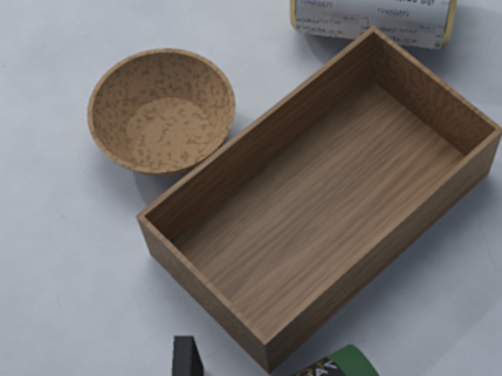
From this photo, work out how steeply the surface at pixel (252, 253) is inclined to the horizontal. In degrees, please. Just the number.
0

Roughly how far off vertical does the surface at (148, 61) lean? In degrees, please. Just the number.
21

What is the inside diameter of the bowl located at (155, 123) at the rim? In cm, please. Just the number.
9.0

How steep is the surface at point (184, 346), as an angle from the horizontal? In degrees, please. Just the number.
0

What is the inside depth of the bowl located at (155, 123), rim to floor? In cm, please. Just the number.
2.9

